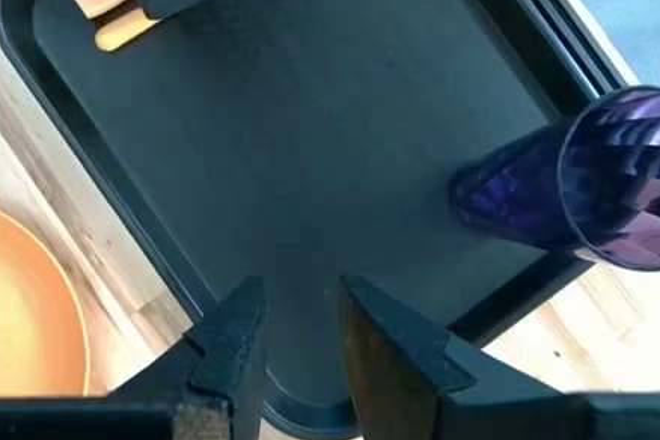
Relative to the end effector, the purple cup located at (636, 181) falls on the right.
The depth of the purple cup located at (636, 181) is 26 centimeters.
